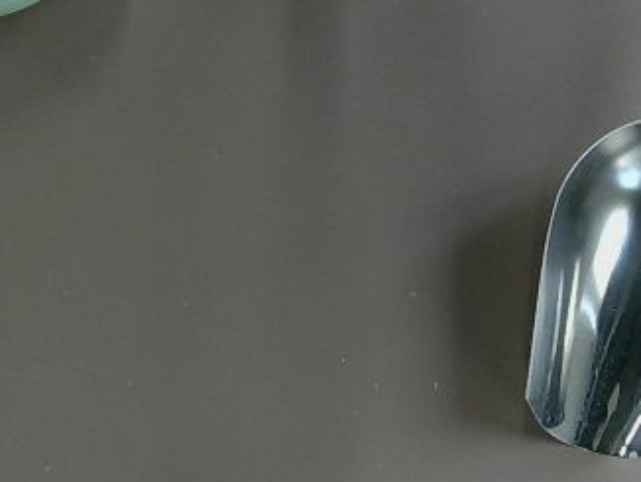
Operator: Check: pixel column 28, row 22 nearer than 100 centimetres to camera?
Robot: yes
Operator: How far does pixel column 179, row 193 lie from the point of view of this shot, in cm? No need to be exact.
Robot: Approximately 44 centimetres.
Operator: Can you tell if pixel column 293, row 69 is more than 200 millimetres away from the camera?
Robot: yes
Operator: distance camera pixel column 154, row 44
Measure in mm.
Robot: Close to 451 millimetres.
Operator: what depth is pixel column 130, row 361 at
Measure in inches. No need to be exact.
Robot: 17 inches, roughly.
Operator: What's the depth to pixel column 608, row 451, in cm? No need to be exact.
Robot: Close to 38 centimetres.
